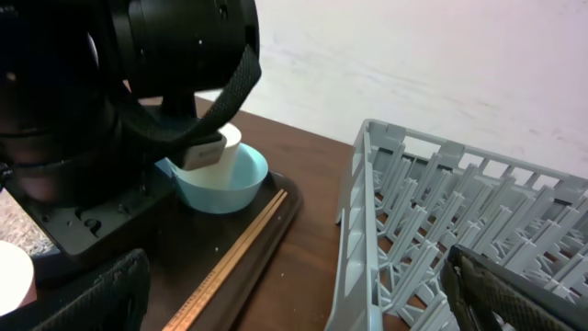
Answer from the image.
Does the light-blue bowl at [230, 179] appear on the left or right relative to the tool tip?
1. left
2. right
1.
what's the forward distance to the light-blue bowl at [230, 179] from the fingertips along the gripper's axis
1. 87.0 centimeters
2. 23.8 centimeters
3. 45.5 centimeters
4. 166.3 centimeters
2.
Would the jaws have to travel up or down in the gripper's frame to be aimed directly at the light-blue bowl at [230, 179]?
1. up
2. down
2.
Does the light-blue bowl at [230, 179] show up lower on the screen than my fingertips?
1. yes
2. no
2.
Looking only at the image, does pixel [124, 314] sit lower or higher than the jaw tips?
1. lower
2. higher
1.
